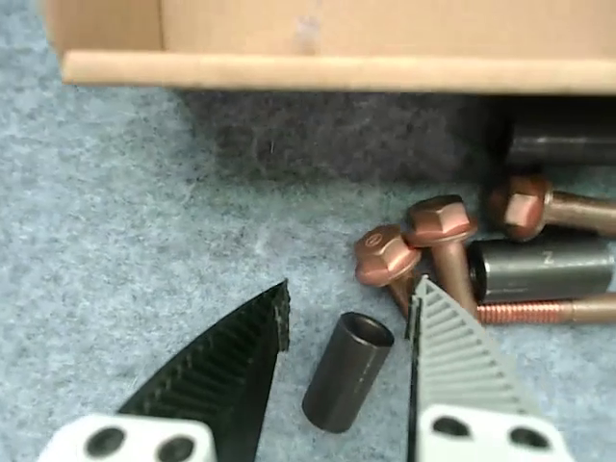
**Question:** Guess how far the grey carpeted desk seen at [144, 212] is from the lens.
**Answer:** 13.0 centimetres.

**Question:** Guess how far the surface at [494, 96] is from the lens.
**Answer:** 11.8 centimetres.

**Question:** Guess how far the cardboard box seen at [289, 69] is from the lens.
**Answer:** 6.7 centimetres.

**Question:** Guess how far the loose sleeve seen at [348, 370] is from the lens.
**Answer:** 12.8 centimetres.

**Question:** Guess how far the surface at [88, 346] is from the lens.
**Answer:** 14.5 centimetres.

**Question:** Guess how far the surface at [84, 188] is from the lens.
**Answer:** 12.8 centimetres.

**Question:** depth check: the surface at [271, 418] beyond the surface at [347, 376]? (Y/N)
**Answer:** Y.

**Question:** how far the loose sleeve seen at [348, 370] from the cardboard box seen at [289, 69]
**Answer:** 9.1 centimetres.

